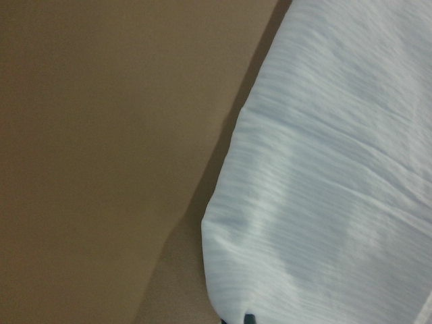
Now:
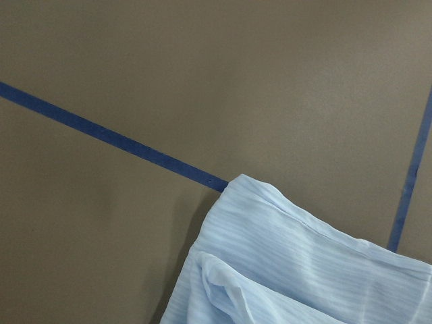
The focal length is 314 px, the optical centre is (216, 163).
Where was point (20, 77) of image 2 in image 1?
out of view
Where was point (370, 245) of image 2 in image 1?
out of view
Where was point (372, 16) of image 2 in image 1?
out of view
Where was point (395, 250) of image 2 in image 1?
out of view
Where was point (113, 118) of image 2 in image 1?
out of view
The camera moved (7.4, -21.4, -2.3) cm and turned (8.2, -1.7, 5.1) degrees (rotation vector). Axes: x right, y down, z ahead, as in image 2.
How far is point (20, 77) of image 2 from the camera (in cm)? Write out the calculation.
Same point in image 1: out of view, so can't triangulate
Estimated depth ≈ 22.7 cm
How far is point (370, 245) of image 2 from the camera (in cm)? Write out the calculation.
Same point in image 1: out of view, so can't triangulate
Estimated depth ≈ 25.7 cm
